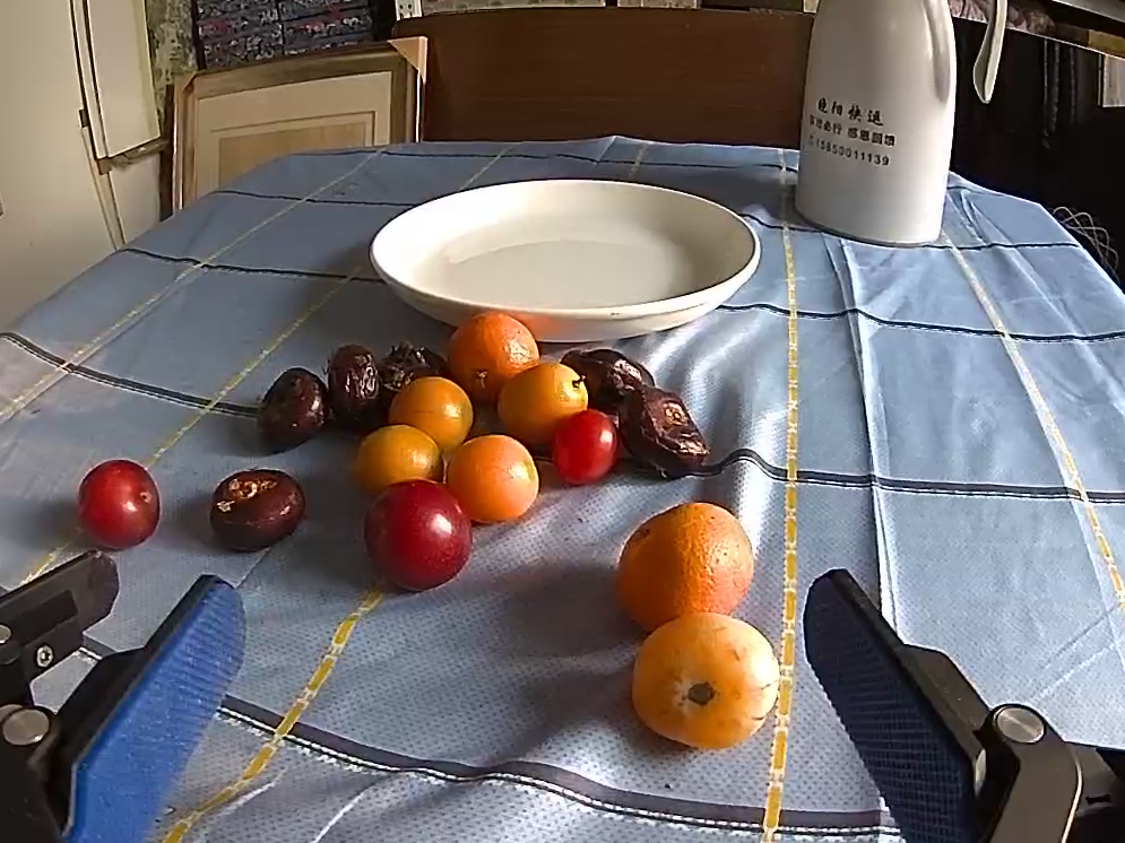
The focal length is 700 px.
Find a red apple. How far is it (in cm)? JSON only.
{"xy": [420, 533], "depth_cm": 23.9}
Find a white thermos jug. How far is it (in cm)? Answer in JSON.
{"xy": [877, 111], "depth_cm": 47.2}
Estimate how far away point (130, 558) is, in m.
0.262
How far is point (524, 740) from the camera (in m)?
0.193
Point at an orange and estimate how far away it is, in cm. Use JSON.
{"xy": [690, 559], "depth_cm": 21.0}
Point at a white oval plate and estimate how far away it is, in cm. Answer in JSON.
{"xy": [582, 259], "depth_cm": 48.7}
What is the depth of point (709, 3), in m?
1.239
